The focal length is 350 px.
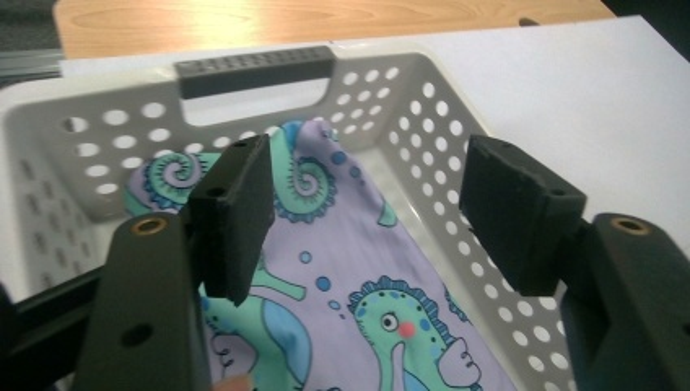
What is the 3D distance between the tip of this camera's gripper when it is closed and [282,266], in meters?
0.09

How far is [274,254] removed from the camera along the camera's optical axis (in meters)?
0.18

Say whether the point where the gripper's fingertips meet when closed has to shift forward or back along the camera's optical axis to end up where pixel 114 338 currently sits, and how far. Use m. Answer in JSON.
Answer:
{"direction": "back", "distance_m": 0.056}

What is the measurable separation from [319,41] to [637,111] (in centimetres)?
39.6

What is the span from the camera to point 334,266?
189 millimetres

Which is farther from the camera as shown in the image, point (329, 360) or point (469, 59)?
point (469, 59)

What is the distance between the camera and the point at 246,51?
0.931 feet

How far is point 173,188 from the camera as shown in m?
0.16

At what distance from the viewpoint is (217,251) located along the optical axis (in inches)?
3.13

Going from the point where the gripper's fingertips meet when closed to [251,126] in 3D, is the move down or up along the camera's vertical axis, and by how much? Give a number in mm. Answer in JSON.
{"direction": "up", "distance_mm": 33}

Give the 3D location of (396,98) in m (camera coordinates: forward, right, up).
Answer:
(0.234, 0.034, 0.064)

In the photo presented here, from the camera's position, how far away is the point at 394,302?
185 mm

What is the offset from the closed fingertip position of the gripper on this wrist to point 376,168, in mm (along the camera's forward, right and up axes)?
(152, 19, 15)

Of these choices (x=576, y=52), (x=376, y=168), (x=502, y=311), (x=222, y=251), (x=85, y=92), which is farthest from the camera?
(x=576, y=52)

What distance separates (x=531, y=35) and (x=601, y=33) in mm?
164

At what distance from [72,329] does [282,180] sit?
126mm

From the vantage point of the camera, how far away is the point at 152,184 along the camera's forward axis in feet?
0.53

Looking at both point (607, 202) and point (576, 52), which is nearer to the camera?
point (607, 202)

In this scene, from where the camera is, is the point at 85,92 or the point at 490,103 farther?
the point at 490,103

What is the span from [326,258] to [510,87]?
297 millimetres

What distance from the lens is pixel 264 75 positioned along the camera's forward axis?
0.554ft

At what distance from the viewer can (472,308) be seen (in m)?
0.23

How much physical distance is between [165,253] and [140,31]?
0.29 metres

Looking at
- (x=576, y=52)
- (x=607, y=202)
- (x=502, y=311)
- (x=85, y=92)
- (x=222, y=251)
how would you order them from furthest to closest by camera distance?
(x=576, y=52) → (x=607, y=202) → (x=502, y=311) → (x=85, y=92) → (x=222, y=251)

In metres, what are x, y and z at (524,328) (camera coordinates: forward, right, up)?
(0.199, 0.102, -0.075)

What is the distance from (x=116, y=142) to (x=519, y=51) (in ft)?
1.39

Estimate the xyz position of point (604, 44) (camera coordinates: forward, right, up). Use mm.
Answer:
(495, 367, 213)
